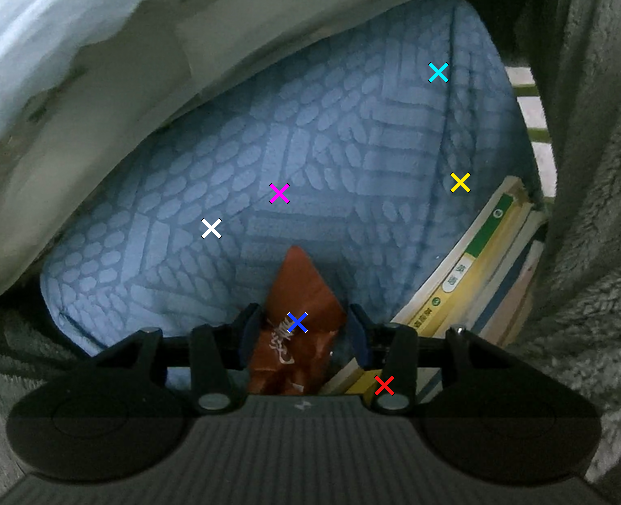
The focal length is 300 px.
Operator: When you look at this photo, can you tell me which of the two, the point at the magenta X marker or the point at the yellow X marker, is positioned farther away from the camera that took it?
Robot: The point at the yellow X marker.
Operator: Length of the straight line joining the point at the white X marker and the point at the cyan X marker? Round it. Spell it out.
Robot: Seventeen centimetres.
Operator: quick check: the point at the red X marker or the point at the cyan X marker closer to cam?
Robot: The point at the red X marker.
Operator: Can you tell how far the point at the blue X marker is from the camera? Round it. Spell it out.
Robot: Fifteen centimetres.
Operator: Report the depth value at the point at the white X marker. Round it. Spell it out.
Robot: Fifteen centimetres.
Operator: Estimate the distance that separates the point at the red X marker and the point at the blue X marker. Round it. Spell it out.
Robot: Eight centimetres.
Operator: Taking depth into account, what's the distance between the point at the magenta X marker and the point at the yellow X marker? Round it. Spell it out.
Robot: Twelve centimetres.
